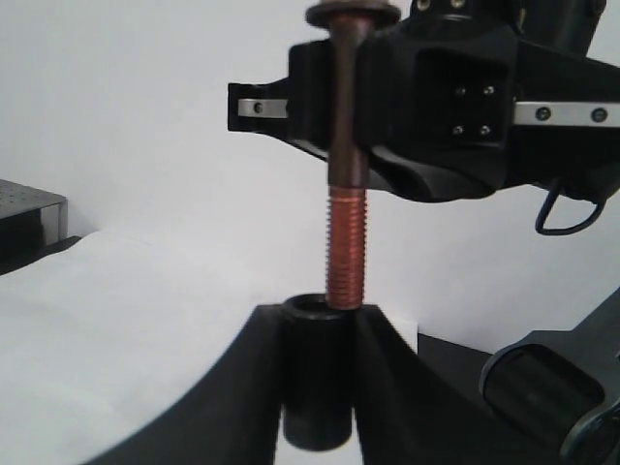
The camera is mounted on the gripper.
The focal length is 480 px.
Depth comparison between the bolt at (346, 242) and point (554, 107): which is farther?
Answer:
Point (554, 107), I'd say.
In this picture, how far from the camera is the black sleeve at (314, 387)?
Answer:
10.4 cm or so.
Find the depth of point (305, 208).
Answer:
I'd estimate 74.2 cm.
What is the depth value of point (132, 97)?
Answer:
Somewhere near 76.5 cm.
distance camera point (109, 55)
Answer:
Approximately 75.6 cm.
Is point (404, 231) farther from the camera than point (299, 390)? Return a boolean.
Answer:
true
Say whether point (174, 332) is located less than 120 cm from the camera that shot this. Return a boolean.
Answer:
true
